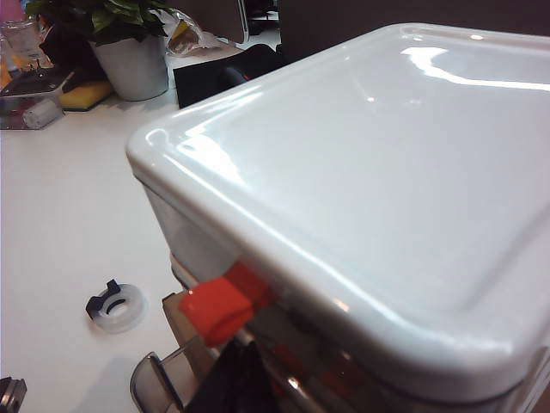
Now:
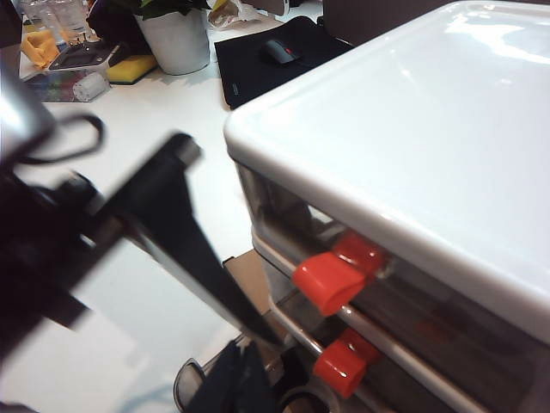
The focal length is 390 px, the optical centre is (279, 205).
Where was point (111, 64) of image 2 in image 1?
[65, 91]
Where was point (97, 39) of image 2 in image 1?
[51, 65]
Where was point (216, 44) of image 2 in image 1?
[174, 70]
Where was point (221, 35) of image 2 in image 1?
[181, 62]
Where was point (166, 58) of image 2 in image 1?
[122, 85]
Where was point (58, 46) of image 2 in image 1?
[10, 73]
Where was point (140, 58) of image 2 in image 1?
[96, 85]
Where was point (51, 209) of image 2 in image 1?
moved
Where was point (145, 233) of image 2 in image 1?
moved
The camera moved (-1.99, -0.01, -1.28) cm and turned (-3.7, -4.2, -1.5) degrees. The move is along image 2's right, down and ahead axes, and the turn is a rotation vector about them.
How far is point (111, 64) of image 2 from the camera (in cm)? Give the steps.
Match in image 1: (65, 91)
Lens distortion: small
Corrected for the turn = (65, 91) rotated by (3.7, 4.2, 1.5) degrees = (100, 63)
Parallax in x = 100 − 111 = -11 px
Pixels from centre = 100 − 279 = -179 px
Depth = (focal length × move right − pixels from centre × move ahead) ÷ parallax = (390 × (-1.99) − (-179) × (-1.28)) ÷ (-11) = (-776.1 − 229.12) ÷ (-11) = -1005.22 ÷ (-11) = 91.4 cm
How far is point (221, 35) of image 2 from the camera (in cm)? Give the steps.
Match in image 1: (181, 62)
Lens distortion: small
Corrected for the turn = (181, 62) rotated by (3.7, 4.2, 1.5) degrees = (213, 33)
Parallax in x = 213 − 221 = -8 px, too small to triangulate
Depth by eye ≈ 107.2 cm
